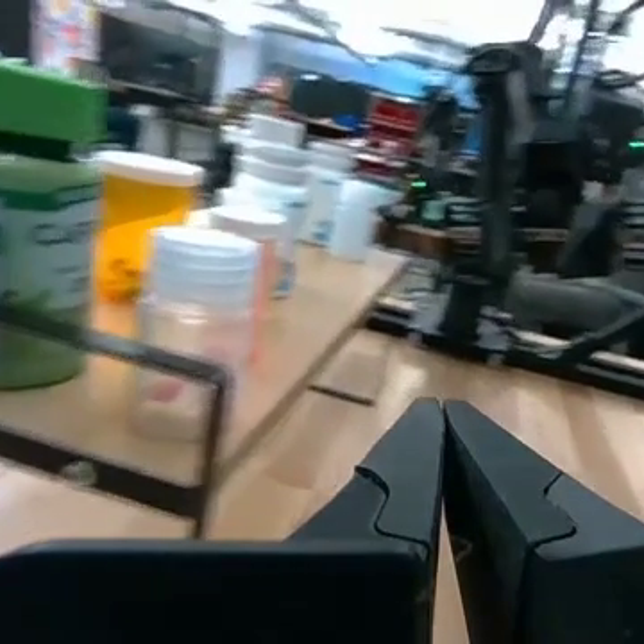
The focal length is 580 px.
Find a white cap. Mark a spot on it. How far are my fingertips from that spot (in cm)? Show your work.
Where the fingertips would meet: at (451, 429), depth ≈ 11.0 cm
White cap: at (204, 260), depth ≈ 17.5 cm
Forward = object depth − fingertip depth = 17.5 − 11.0 = 6.5 cm
Right of the fingertips ≈ -6.8 cm
Down from the fingertips ≈ -3.9 cm
Distance = √(forward² + right² + down²) = √(6.5² + (-6.8)² + (-3.9)²) = 10.2 cm
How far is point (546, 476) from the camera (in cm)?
7.4
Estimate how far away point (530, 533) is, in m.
0.060
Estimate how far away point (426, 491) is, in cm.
6.9
